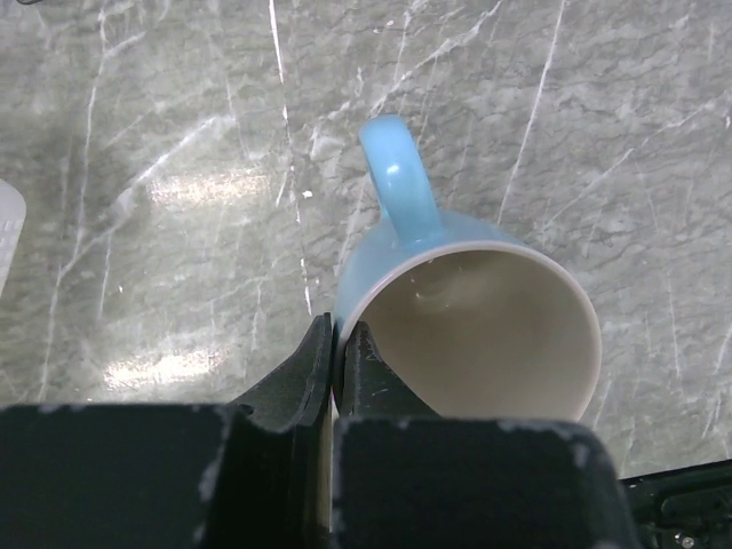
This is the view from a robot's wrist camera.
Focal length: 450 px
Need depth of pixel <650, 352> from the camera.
Looks like 0.355 metres.
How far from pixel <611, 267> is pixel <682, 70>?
I get 0.157 metres.
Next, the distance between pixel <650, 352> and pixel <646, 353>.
Best guess: 0.003 metres.
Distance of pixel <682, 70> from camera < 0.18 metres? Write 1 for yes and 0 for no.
0
